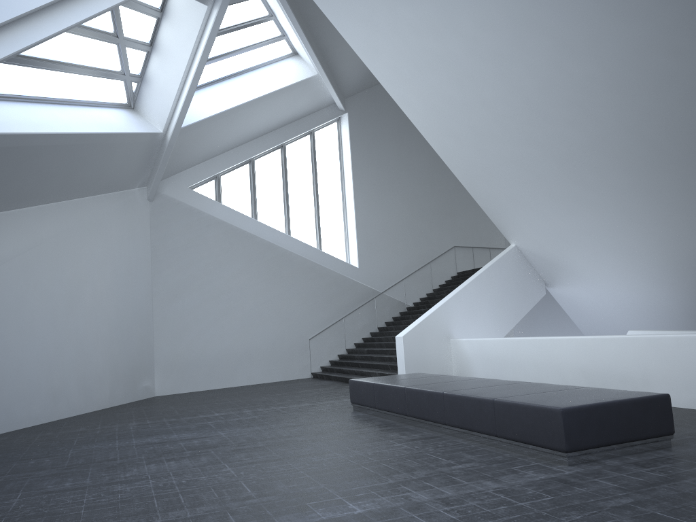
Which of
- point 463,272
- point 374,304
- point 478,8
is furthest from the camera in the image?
point 463,272

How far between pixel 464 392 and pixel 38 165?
9.43 metres

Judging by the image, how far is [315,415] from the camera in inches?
426

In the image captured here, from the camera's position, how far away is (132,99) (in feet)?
50.9

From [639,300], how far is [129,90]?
557 inches

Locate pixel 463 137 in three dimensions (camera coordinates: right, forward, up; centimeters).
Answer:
(277, 1439, 294)

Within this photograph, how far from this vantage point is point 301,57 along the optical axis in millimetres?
19754

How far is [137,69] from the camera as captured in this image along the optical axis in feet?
49.0

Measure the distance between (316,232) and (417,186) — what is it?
5.14 meters

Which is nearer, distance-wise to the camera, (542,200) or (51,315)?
(51,315)

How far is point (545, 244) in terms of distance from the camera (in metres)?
16.7

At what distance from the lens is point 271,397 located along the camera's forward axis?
47.2 ft

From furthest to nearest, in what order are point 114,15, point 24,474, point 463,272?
point 463,272 → point 114,15 → point 24,474

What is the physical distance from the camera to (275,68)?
62.5 ft

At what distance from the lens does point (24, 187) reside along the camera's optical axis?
12084 mm

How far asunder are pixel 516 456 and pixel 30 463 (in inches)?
245

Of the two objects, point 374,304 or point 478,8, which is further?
point 374,304

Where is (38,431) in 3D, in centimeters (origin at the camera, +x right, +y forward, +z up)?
(-575, 1120, -316)

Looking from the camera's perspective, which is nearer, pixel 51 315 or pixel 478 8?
pixel 478 8

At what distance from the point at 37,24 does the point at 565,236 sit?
12.4 metres

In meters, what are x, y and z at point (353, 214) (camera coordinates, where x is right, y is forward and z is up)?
(0.21, 22.18, 1.71)

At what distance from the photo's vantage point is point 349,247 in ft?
73.3

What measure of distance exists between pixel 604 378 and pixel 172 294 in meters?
12.0
